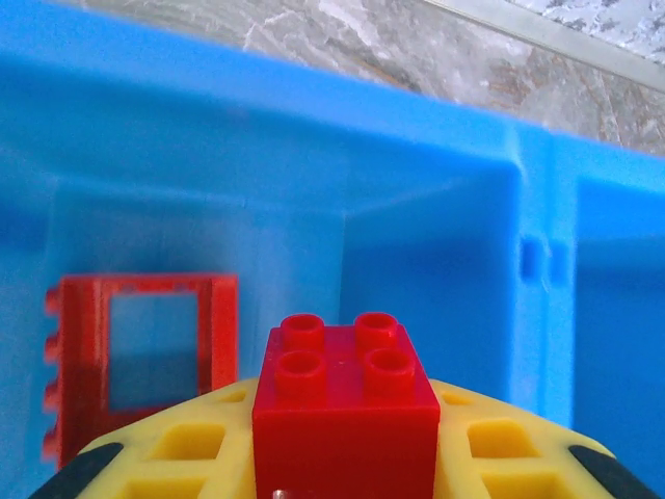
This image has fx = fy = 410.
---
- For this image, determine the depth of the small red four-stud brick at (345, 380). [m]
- 0.075 m
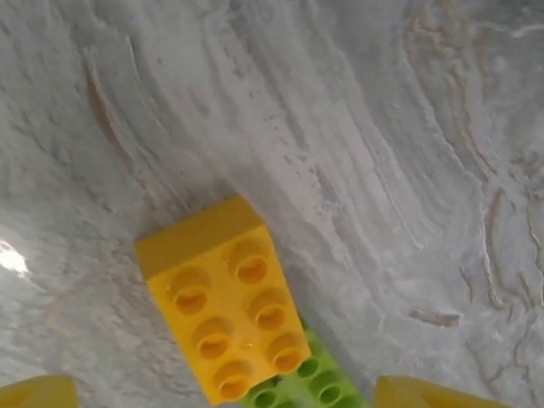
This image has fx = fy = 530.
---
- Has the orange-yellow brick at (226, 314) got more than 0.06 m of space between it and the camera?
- yes
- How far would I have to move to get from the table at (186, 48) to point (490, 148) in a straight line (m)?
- 0.102 m
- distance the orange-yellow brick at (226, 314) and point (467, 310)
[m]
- 0.105 m
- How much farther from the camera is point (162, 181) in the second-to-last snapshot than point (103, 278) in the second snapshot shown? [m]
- 0.024 m
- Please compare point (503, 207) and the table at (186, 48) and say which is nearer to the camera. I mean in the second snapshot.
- the table at (186, 48)
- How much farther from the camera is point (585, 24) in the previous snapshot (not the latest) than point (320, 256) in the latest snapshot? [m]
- 0.131 m
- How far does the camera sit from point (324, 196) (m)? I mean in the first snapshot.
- 0.167 m
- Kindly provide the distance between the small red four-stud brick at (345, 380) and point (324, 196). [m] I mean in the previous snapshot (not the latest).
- 0.104 m
